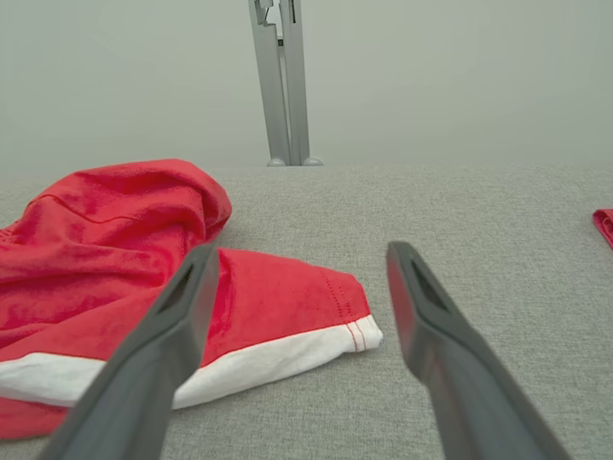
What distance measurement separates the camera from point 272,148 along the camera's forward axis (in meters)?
0.768

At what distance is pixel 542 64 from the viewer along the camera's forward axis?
2.064 ft

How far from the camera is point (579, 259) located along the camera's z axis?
0.974 feet

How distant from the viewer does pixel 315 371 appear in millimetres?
233

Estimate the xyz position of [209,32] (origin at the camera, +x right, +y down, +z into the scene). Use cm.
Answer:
(-15.6, -31.7, 66.3)

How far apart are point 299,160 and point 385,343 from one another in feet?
1.854

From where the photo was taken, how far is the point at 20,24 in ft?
2.266

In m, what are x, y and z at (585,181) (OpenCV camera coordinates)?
(0.256, -0.045, 0.395)

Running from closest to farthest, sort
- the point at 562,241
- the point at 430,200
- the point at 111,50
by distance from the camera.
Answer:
1. the point at 562,241
2. the point at 430,200
3. the point at 111,50

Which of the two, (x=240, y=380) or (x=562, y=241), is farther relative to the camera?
(x=562, y=241)

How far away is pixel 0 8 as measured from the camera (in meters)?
0.678

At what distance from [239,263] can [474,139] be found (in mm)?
581

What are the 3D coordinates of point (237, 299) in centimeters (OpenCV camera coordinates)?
(-3.8, 3.8, 22.9)

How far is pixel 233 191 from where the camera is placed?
41.1 centimetres

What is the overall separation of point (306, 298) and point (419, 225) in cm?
14.3

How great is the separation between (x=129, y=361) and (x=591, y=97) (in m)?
0.770

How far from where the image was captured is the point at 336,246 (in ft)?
1.050

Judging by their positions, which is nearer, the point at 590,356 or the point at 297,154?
the point at 590,356

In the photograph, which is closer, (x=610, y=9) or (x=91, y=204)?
(x=91, y=204)

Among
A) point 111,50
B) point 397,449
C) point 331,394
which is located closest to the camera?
point 397,449

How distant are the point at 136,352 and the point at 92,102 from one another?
81.7cm

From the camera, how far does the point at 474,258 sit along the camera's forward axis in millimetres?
303

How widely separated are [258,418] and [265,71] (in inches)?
23.48
